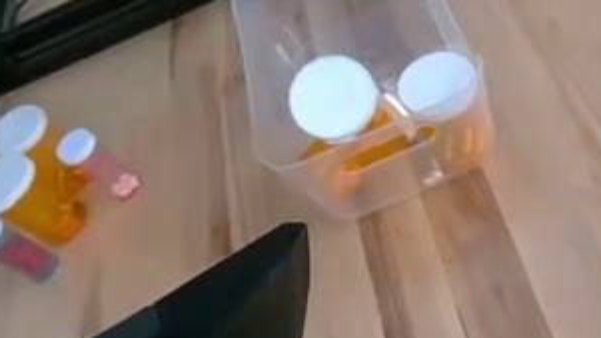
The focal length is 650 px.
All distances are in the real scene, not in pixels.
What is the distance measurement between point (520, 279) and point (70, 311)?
12.29 inches

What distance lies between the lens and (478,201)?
390 millimetres

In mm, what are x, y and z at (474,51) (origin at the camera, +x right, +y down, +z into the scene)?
(127, -86, 453)

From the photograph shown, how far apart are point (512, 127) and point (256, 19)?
204 millimetres

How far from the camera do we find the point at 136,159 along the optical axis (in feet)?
1.789

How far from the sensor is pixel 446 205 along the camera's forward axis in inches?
15.65

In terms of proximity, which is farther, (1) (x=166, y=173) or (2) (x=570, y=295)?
(1) (x=166, y=173)

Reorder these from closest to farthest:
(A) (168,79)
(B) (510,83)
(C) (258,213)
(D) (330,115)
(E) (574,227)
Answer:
1. (D) (330,115)
2. (E) (574,227)
3. (B) (510,83)
4. (C) (258,213)
5. (A) (168,79)

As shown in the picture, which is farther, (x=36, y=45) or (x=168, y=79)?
(x=36, y=45)

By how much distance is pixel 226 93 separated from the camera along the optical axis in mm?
544

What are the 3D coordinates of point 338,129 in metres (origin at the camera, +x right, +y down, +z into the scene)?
(0.020, -0.020, 0.327)

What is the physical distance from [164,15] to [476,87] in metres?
0.369

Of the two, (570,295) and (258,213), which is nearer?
(570,295)

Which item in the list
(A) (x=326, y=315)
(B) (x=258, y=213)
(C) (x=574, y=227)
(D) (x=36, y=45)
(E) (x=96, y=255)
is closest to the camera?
(C) (x=574, y=227)

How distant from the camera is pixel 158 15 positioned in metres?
0.631

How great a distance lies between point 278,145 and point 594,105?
201 mm

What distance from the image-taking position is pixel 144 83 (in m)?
0.597

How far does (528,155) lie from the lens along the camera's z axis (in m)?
0.390

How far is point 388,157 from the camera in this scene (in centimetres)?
37.7

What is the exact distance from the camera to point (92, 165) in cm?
49.1

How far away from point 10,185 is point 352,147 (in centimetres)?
26.0

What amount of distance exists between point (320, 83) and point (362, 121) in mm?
31

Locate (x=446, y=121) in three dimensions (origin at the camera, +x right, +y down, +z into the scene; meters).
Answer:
(0.083, -0.027, 0.357)
